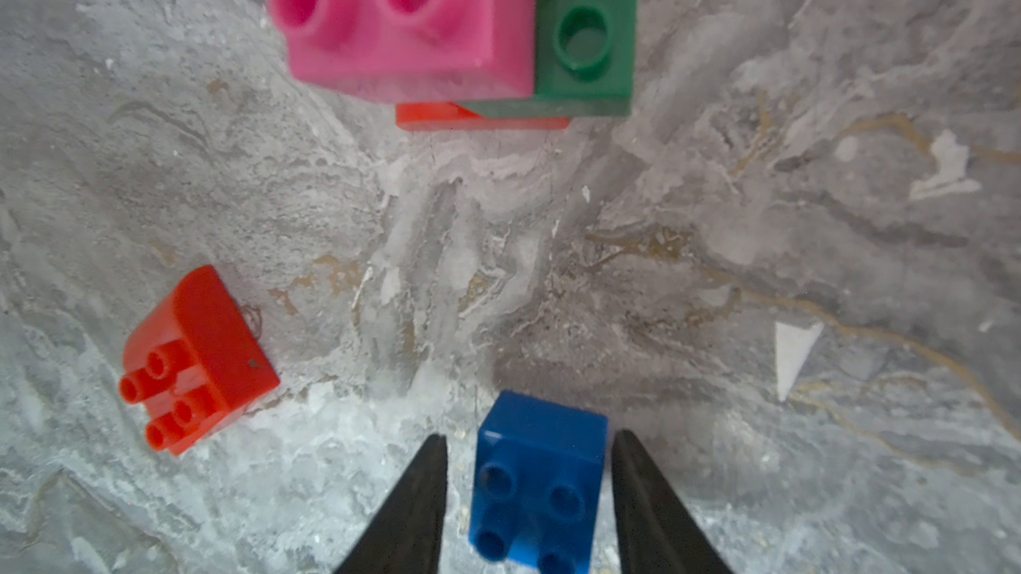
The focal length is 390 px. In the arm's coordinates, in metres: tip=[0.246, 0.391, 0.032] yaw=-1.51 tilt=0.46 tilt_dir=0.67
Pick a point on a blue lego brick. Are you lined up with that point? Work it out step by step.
Blue lego brick: at (536, 488)
Where the gripper would land: (536, 456)
Offset right in the image ~ 0.003 m
Offset up in the image ~ -0.002 m
Image right, in the arm's axes = (cos(yaw), sin(yaw)) = (cos(-1.51), sin(-1.51)) = (0.061, -0.998)
Image up, in the arm's axes = (-sin(yaw), cos(yaw)) = (0.998, 0.061)
Move = offset right * image right + offset up * image up = 0.003 * (0.061, -0.998) + (-0.002) * (0.998, 0.061) = (-0.002, -0.003) m
Target = tip + move = (0.246, 0.391) + (-0.002, -0.003) = (0.244, 0.388) m
Length of the move = sqrt((-0.002)**2 + (-0.003)**2) = 0.004 m
Lined up (within 0.02 m)? 0.004 < 0.02, so yes
